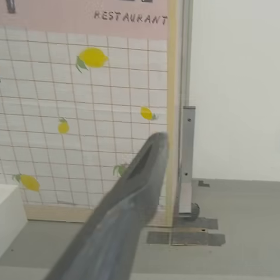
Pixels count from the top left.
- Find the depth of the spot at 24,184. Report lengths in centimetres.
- 96.6 cm
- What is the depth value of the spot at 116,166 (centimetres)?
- 86.4 cm
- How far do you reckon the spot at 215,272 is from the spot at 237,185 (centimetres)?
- 35.6 cm
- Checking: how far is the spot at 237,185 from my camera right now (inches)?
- 40.9 in
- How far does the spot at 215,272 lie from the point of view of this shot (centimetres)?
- 77.8 cm
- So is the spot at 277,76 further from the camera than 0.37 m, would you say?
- Yes
